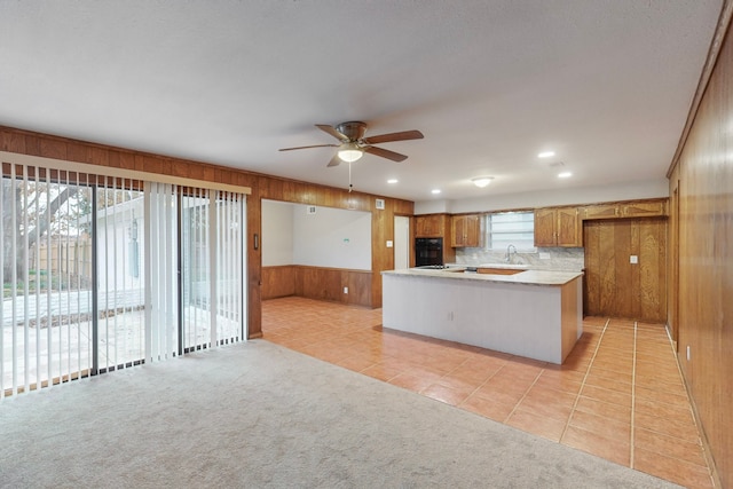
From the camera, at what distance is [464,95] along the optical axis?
7.79ft

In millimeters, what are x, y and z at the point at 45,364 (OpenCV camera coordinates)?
(-3186, 1193, 3424)

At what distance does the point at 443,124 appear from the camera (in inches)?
115

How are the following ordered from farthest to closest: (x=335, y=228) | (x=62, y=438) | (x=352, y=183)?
(x=335, y=228), (x=352, y=183), (x=62, y=438)

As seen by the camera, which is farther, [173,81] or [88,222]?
[88,222]

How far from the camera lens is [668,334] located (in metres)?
4.85

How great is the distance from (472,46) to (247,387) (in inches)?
126

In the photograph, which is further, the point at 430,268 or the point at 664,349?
the point at 430,268

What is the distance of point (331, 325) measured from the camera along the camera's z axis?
5.55m

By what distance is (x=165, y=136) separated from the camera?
3268 mm

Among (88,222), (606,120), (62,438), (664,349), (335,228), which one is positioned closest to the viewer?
(62,438)

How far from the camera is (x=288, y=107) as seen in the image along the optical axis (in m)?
2.57

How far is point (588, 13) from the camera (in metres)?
1.53

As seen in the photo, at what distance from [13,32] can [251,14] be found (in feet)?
3.89

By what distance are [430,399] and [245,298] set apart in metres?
2.89

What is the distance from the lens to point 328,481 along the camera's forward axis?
6.39ft

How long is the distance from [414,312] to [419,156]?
2.29 metres

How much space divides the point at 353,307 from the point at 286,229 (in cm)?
290

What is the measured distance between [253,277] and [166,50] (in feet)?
11.2

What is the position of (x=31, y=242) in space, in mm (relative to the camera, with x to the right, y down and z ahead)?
(-2940, -20, 3029)

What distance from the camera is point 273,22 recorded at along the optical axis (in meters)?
1.60

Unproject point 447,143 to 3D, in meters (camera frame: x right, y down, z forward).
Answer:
(0.82, -1.02, 3.50)

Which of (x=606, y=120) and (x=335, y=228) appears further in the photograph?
(x=335, y=228)
